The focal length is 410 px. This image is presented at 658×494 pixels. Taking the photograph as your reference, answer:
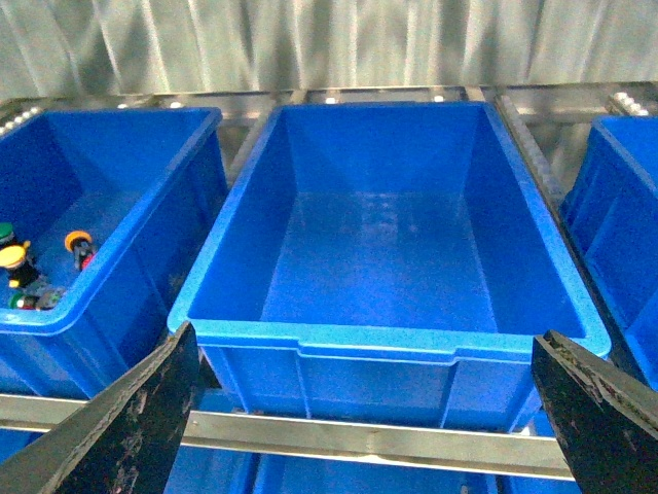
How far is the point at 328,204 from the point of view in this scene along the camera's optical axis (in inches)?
29.85

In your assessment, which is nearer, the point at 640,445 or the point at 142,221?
the point at 640,445

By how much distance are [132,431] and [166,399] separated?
1.0cm

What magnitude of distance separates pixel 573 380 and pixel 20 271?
0.690m

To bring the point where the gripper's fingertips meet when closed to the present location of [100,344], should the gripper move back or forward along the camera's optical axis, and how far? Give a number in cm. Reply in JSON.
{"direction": "forward", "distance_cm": 29.9}

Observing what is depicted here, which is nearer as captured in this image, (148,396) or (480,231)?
(148,396)

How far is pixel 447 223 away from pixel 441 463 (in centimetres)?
40.1

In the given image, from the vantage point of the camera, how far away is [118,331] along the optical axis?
1.398 ft

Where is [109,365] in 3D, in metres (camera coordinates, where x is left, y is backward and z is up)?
(0.223, -0.413, -0.116)

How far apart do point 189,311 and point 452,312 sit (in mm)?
344

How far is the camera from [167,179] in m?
0.502

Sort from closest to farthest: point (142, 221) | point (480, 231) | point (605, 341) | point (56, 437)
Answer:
point (56, 437), point (605, 341), point (142, 221), point (480, 231)

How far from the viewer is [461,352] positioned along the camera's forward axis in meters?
0.305

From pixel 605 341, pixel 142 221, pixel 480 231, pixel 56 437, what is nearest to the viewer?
pixel 56 437

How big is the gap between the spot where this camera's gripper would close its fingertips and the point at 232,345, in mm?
254

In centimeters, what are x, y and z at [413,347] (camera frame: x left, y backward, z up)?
(-6.4, -31.1, -7.3)

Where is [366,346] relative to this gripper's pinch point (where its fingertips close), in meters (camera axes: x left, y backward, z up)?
(-0.021, -0.216, -0.050)

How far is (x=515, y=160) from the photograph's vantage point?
0.552 meters

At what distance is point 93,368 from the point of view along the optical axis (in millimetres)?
394

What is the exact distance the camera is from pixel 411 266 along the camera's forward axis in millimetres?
625

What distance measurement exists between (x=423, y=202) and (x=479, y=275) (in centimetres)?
20.2

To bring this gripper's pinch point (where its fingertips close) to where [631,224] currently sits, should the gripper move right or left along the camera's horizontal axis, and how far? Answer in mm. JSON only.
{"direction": "right", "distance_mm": 339}

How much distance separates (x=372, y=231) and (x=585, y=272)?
0.312m

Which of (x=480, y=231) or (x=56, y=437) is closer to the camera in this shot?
(x=56, y=437)

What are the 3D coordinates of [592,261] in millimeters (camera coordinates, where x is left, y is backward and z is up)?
(-347, -535, -13)

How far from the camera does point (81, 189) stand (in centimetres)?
81.7

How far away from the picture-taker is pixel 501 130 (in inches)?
23.61
